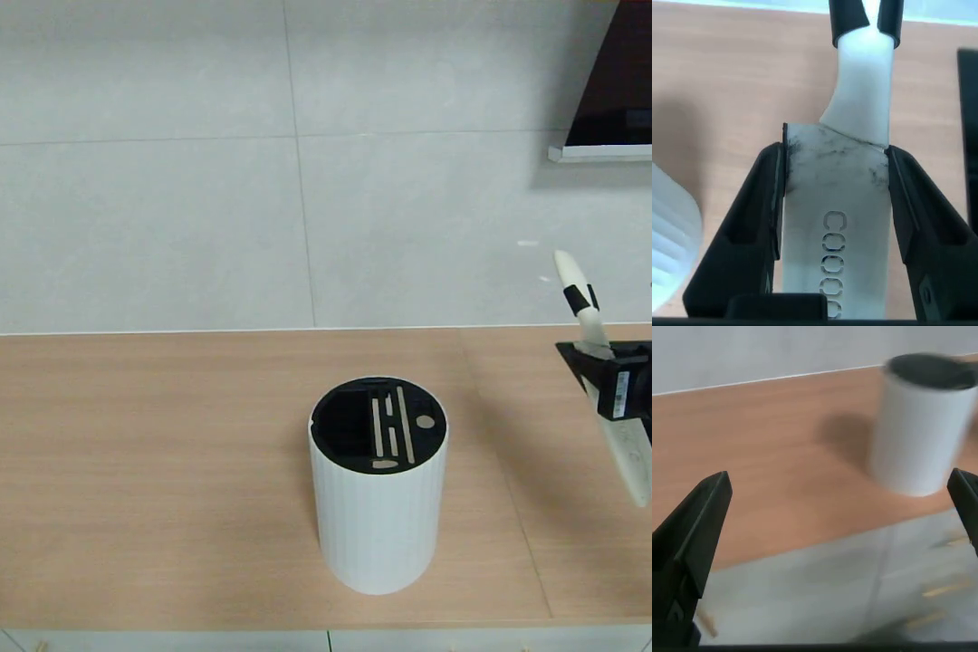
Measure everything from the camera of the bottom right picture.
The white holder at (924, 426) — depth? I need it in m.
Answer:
0.412 meters
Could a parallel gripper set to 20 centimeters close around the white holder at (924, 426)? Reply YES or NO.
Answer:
YES
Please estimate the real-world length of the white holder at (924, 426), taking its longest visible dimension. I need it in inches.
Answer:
8.9 inches
